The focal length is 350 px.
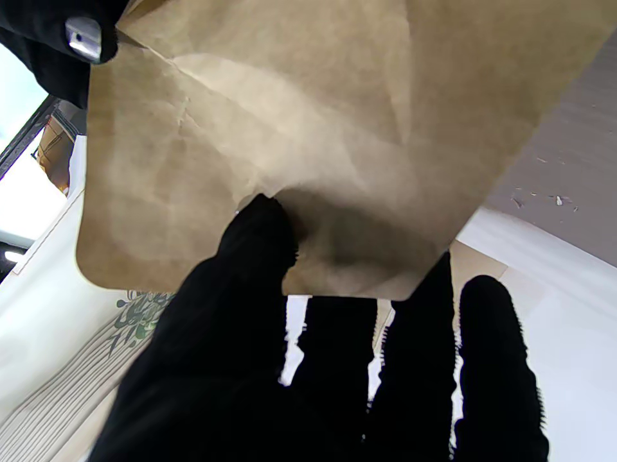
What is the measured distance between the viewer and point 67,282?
0.978m

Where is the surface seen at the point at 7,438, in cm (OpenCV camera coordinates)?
(-63.3, 43.8, 74.0)

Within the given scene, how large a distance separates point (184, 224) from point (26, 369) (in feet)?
3.364

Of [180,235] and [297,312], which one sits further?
[297,312]

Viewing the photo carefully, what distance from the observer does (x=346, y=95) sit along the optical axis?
0.102m

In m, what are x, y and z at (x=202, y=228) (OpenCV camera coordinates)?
(-0.041, -0.001, 0.140)

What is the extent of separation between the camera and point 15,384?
851 millimetres

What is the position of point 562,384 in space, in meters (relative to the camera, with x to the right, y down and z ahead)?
(0.277, 0.167, 0.366)

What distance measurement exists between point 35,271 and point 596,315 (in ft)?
4.387

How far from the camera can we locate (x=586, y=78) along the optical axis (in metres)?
0.219

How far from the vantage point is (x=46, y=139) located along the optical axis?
9.127ft

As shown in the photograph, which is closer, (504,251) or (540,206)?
(540,206)

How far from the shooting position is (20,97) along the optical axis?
2656mm

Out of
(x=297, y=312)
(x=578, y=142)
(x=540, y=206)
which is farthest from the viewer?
(x=297, y=312)

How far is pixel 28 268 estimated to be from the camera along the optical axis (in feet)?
3.591

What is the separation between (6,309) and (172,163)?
1275 millimetres

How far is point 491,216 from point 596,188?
19.2 centimetres

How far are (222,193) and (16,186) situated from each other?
3595 millimetres

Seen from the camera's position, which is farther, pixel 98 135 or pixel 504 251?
pixel 504 251

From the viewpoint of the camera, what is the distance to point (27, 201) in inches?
116.99

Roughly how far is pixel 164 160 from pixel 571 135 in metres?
0.297

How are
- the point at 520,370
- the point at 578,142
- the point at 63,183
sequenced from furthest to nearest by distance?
the point at 63,183 > the point at 578,142 > the point at 520,370

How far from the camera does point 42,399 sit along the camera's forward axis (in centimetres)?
75.7
